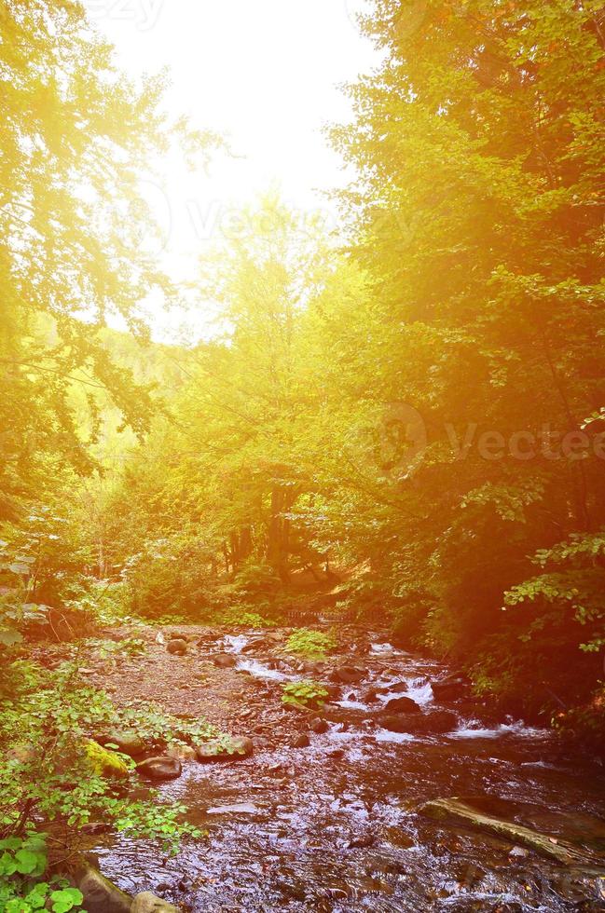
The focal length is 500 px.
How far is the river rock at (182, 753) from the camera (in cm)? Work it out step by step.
Endpoints: (166, 754), (194, 754)
Physical size ≈ 34.9 cm
Size in the image = 194 - 166 = 28 px
Distance from the camera = focal length * physical size / size in the image = 500 * 34.9 / 28 = 623.2 cm
